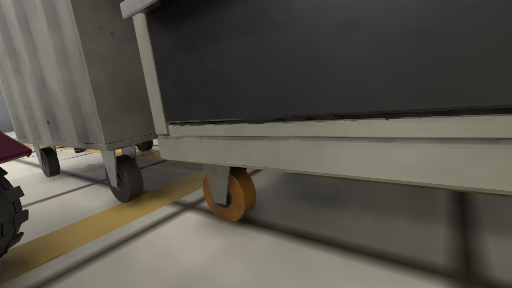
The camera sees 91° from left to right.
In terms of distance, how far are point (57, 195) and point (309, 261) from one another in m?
0.668

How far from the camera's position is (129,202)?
53.5cm

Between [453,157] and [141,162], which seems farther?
[141,162]

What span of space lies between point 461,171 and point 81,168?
1.090 meters

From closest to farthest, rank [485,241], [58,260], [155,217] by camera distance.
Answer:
[485,241]
[58,260]
[155,217]

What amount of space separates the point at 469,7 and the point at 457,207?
12.78 inches

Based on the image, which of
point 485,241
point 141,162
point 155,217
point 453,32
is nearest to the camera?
point 453,32

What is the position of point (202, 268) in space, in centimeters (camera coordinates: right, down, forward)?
(-6.3, 14.7, 29.9)

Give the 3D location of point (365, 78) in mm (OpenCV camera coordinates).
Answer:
(78, -46, 180)

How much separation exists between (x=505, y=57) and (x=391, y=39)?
58mm

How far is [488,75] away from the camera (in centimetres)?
14.2

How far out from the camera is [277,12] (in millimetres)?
207

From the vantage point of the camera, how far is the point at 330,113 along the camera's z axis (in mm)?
201

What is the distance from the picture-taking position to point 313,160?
22.4 cm

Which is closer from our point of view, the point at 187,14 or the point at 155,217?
the point at 187,14

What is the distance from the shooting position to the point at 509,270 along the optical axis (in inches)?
9.52

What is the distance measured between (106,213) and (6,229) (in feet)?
0.546

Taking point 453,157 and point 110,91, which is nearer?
point 453,157

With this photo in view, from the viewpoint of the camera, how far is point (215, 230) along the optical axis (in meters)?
0.380

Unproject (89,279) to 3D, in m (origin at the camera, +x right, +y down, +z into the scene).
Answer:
(-0.200, 0.163, 0.304)

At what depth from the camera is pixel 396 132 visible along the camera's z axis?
0.180 metres

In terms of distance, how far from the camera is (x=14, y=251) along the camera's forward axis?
0.391 metres
